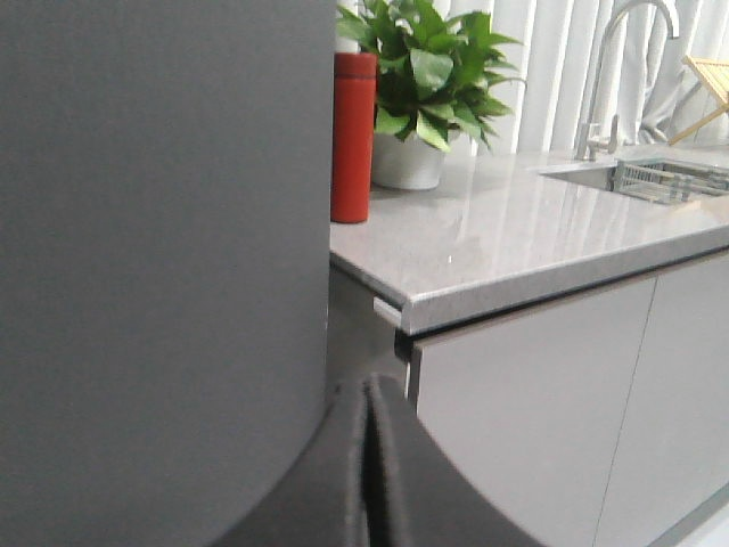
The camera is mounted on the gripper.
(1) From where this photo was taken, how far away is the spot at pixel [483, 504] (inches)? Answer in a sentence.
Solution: The distance from the camera to the spot at pixel [483, 504] is 2.8 inches.
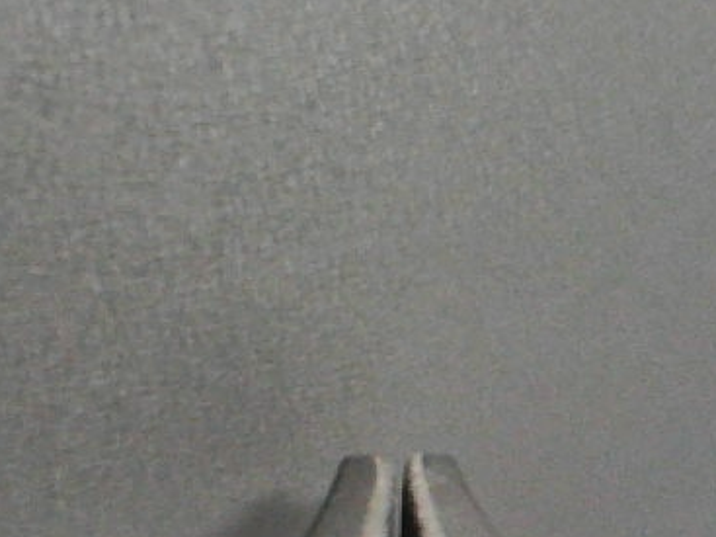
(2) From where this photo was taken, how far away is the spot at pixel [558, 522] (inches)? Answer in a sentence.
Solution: The distance from the camera to the spot at pixel [558, 522] is 7.2 inches.
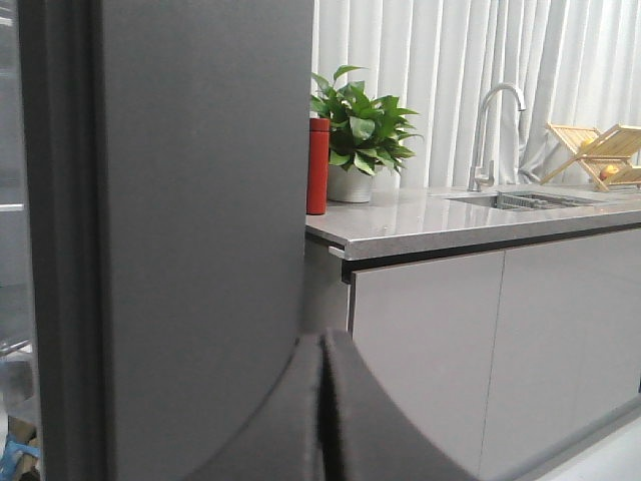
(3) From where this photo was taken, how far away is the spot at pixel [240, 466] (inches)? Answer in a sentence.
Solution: The distance from the camera to the spot at pixel [240, 466] is 2.5 inches.
